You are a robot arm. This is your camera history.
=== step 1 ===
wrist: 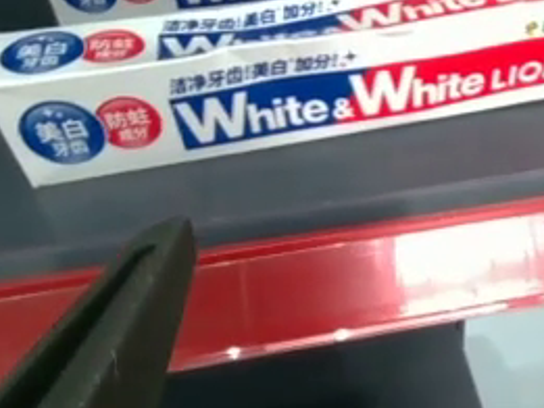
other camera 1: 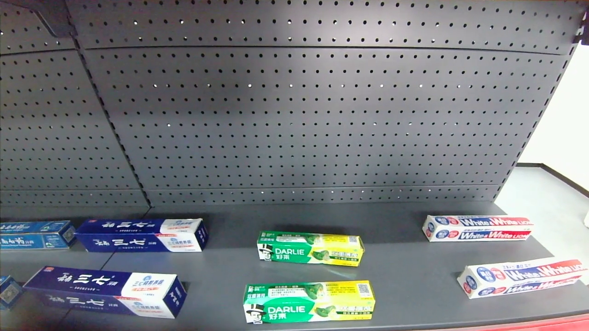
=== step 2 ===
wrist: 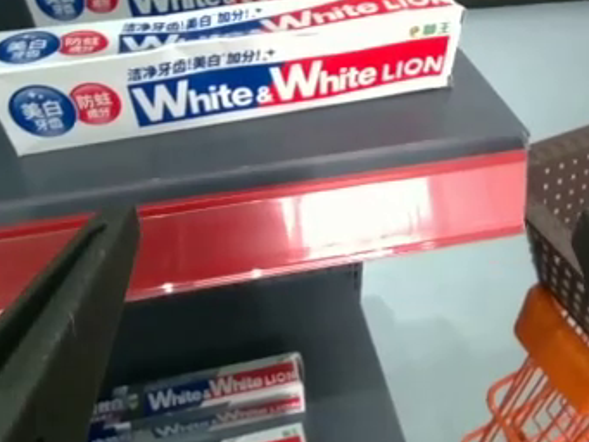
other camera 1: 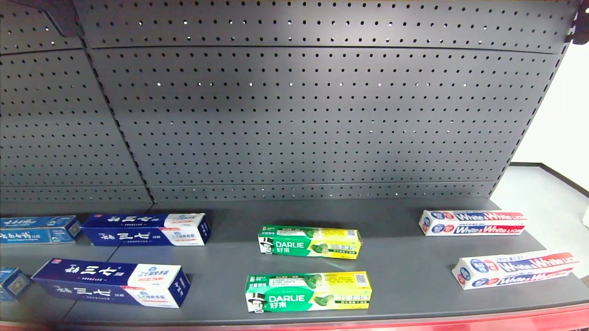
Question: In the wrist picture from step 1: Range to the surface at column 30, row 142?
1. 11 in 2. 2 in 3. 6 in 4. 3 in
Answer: 1

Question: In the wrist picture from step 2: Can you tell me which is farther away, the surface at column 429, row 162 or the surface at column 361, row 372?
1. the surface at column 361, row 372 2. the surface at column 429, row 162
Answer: 1

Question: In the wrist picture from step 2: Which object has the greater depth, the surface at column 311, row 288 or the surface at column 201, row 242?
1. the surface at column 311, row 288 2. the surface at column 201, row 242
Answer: 1

